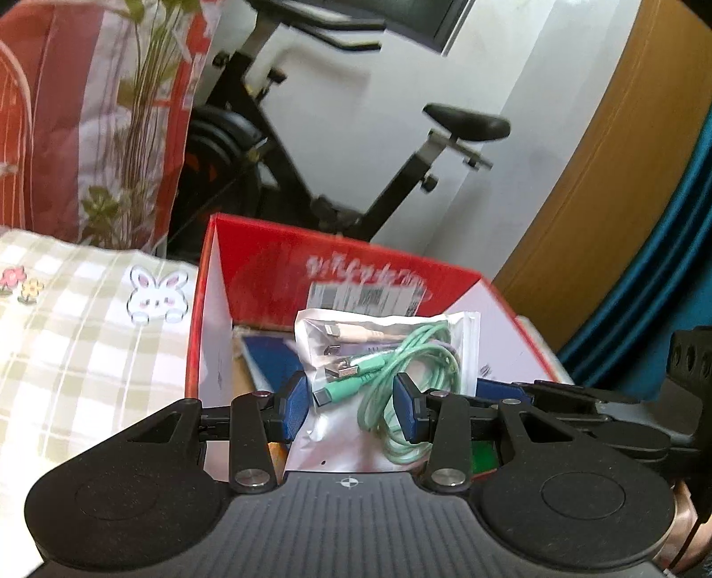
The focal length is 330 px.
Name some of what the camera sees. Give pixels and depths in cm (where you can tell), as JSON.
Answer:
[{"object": "open red cardboard box", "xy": [347, 267], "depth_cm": 32.0}, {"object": "teal curtain", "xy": [668, 276]}, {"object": "exercise bike", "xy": [273, 148], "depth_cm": 86.3}]

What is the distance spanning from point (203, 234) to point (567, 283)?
3.519 ft

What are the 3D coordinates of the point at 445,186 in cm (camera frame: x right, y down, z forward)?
(36.1, -43.3, 117.9)

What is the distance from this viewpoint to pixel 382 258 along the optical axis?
0.32 metres

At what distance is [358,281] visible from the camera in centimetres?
33.4

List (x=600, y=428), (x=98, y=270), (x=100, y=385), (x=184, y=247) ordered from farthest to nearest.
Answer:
(x=184, y=247), (x=98, y=270), (x=100, y=385), (x=600, y=428)

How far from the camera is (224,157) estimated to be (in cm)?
84.0

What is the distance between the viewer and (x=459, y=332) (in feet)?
0.65

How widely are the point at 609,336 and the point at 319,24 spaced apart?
1043mm

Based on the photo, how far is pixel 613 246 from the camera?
61.2 centimetres

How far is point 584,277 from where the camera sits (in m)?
0.67

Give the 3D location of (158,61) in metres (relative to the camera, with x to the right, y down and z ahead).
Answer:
(-0.377, -0.470, 0.441)

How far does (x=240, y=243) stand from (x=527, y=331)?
0.59 metres

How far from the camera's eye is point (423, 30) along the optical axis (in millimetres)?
921

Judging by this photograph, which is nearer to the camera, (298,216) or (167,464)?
(167,464)

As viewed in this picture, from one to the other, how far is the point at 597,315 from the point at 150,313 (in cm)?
96.0

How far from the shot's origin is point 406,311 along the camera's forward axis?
379 mm

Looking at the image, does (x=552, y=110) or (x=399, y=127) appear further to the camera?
(x=399, y=127)
